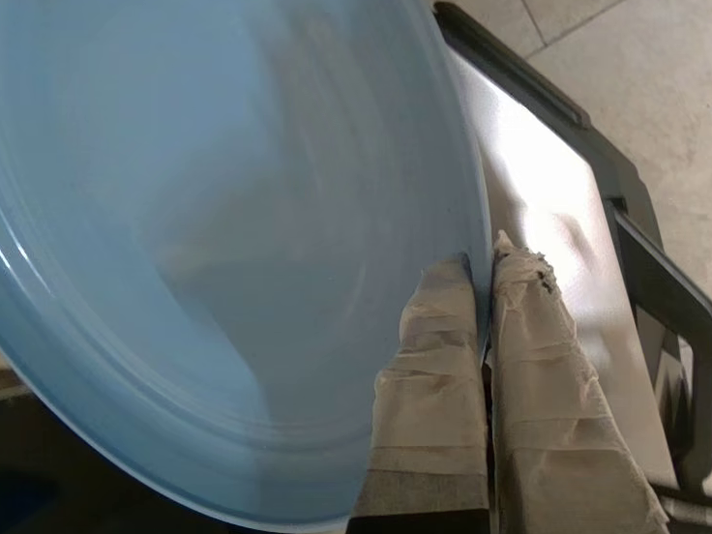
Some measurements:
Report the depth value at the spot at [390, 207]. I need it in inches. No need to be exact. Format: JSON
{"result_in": 6}

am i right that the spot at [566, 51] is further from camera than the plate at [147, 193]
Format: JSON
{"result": true}

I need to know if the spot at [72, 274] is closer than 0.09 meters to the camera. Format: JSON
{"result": false}

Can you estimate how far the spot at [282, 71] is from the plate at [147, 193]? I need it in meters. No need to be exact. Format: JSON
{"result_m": 0.07}

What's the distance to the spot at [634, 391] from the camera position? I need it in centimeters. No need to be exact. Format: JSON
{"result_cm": 42}

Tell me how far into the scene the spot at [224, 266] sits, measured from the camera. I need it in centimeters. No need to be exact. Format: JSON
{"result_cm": 20}

